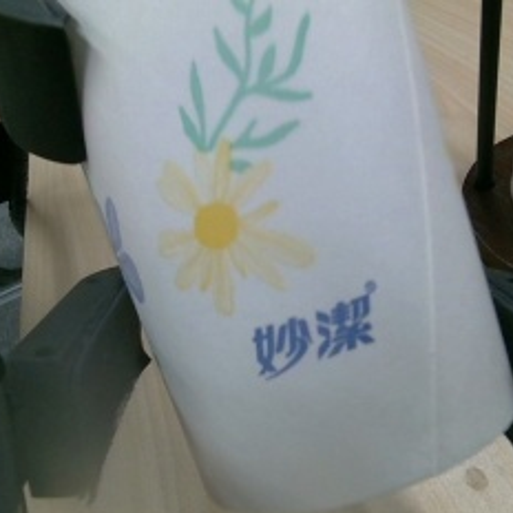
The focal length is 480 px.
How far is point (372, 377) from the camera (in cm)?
6.7
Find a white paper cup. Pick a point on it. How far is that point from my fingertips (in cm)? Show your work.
Where the fingertips would meet: at (293, 292), depth ≈ 11.2 cm
White paper cup: at (275, 186), depth ≈ 6.1 cm
Forward = object depth - fingertip depth = 6.1 - 11.2 = -5.1 cm
Right of the fingertips ≈ -0.6 cm
Down from the fingertips ≈ -1.6 cm
Distance = sqrt(forward^2 + right^2 + down^2) = sqrt((-5.1)^2 + (-0.6)^2 + (-1.6)^2) = 5.4 cm
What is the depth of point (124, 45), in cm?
6.0
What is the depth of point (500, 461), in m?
0.145
